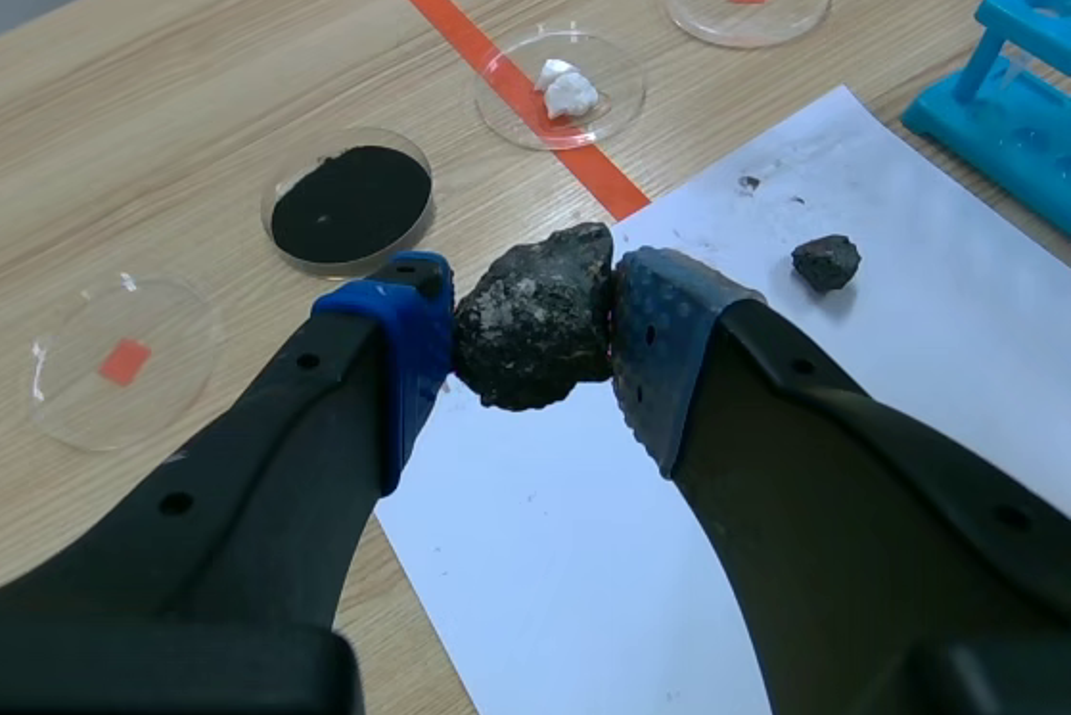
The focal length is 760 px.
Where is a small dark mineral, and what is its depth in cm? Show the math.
Position in the image: (531, 330)
Edge pixels: (533, 244), (533, 407)
Apparent span = 407 - 244 = 163 px
True span ~ 3.0 cm
Distance = focal length * true span / apparent span = 760 * 3.0 / 163 = 14.0 cm
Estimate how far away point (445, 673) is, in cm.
26.6
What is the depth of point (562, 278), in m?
0.133
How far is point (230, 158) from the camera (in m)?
0.424
